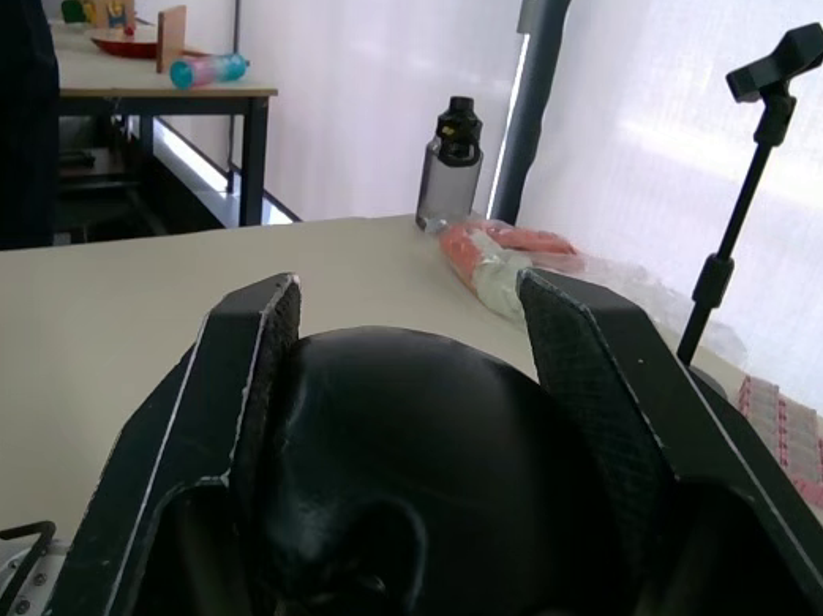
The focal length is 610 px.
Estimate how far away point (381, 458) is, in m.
0.06
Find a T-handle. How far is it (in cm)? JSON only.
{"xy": [428, 496], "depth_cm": 6.1}
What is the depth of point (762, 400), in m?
0.62
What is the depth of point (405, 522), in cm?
6.0
